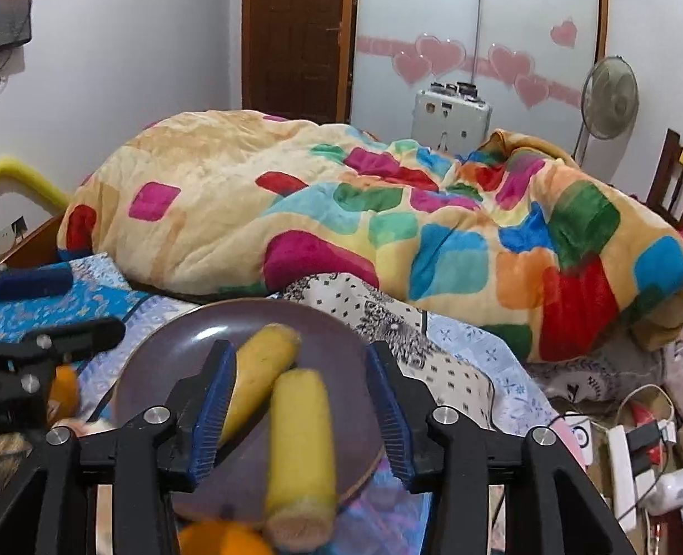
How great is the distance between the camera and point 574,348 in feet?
1.36

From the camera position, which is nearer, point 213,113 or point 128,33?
point 213,113

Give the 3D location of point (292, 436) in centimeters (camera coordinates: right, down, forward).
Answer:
(-2.5, 8.5, 17.0)

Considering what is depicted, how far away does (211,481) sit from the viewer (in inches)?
6.74

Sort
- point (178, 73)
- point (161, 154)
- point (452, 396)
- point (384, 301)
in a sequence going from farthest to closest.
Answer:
point (178, 73)
point (161, 154)
point (384, 301)
point (452, 396)

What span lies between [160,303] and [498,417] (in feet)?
1.35

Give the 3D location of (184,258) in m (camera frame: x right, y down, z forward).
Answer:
(-0.231, -0.028, 0.472)

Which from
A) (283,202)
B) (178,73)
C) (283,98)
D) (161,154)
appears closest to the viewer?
(283,202)

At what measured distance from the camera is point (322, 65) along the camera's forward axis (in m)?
2.20

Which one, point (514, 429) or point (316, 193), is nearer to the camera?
point (514, 429)

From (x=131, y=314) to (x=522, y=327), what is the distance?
478mm

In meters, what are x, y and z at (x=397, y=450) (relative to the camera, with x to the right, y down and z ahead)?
(0.015, 0.044, 0.080)

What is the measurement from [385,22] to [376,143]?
3.729ft

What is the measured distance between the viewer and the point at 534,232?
21.63 inches

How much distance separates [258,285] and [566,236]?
527 mm

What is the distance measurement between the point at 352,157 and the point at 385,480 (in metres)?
0.78

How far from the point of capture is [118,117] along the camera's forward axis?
52.08 inches

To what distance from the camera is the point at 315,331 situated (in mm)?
282

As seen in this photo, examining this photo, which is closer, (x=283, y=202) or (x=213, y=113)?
(x=283, y=202)

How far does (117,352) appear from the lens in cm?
24.6

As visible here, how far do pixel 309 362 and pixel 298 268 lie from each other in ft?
0.59

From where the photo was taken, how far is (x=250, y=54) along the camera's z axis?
222.3 cm

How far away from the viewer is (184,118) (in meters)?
0.71
